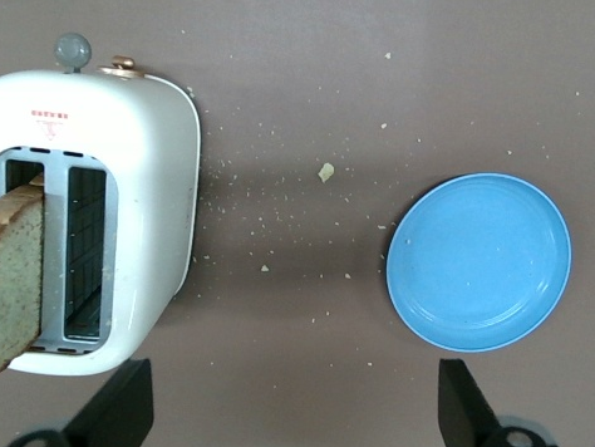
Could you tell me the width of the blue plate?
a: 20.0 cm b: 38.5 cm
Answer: a
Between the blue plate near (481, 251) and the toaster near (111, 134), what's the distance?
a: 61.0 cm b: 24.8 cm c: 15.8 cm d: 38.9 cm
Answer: d
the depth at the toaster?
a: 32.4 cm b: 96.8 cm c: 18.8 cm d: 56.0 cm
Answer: a
